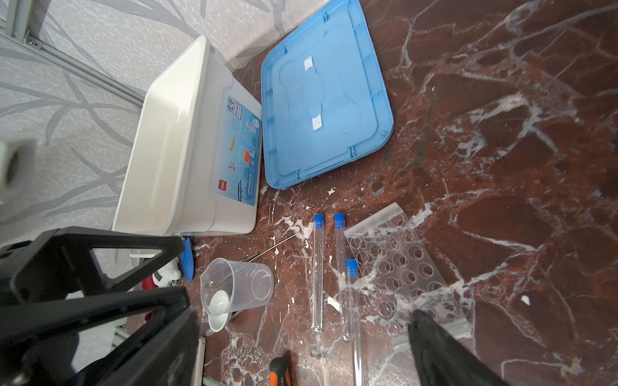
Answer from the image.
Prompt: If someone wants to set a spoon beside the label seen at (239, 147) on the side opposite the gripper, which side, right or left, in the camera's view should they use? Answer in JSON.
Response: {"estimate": "left"}

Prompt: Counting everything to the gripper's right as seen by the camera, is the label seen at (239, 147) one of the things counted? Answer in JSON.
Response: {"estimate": "no"}

